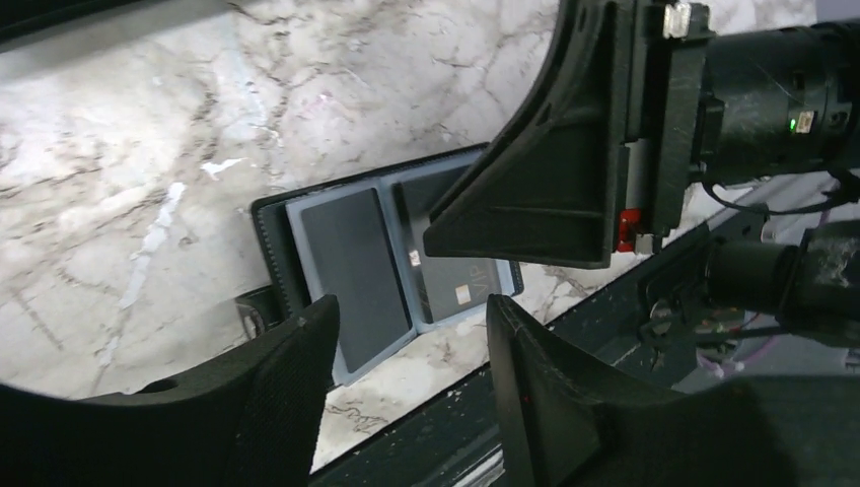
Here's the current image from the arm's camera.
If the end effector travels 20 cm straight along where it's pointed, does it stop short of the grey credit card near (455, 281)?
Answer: no
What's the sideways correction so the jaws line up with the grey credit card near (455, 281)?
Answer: 2.1 cm to the right
